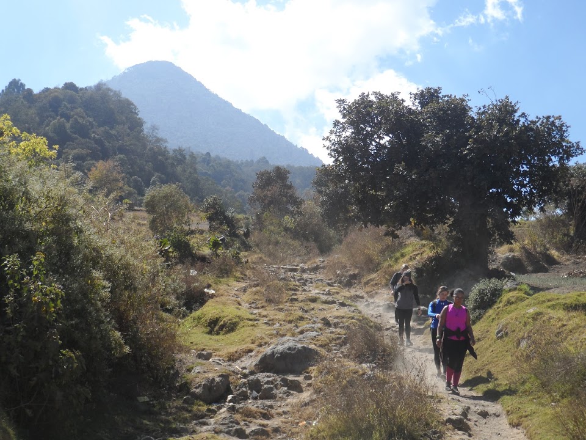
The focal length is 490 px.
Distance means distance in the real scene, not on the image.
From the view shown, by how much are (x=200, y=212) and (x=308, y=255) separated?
7880 millimetres

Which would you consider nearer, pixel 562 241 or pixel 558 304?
pixel 558 304

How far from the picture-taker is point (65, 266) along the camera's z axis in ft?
23.5

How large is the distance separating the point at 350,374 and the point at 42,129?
74304mm

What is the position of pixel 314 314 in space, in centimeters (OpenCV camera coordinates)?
(61, 267, 1391)

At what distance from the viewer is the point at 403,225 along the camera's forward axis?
16750 millimetres

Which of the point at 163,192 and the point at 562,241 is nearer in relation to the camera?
the point at 562,241

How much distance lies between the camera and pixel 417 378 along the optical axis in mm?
8945

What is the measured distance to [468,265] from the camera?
1656cm

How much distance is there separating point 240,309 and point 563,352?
9.09 metres

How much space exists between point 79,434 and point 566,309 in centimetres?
833

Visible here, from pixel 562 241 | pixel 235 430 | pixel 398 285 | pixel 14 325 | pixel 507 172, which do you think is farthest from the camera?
pixel 562 241

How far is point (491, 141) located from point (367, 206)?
5.27 m

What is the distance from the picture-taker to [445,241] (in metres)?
18.4

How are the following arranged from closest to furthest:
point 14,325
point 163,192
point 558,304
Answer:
point 14,325 < point 558,304 < point 163,192

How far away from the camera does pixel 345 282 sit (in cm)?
2195

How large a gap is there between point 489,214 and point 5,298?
13.1 m

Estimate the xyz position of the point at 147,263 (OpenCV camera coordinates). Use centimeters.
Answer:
(-300, 90, 1014)

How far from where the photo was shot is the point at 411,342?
473 inches

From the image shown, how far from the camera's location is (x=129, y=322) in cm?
843

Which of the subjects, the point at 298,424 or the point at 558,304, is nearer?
the point at 298,424

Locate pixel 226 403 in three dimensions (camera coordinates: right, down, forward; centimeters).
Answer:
(-111, 306, 819)

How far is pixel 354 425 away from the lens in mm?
6145
